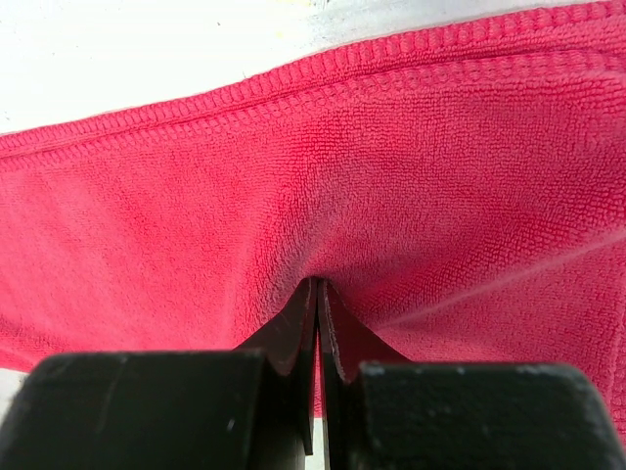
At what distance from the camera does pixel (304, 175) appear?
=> about 13.1 cm
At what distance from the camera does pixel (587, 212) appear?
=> about 11.3 cm
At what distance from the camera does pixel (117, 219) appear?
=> about 16.8 cm
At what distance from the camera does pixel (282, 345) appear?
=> about 8.3 cm
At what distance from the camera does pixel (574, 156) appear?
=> about 10.9 cm
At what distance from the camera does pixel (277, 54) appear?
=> about 11.7 cm
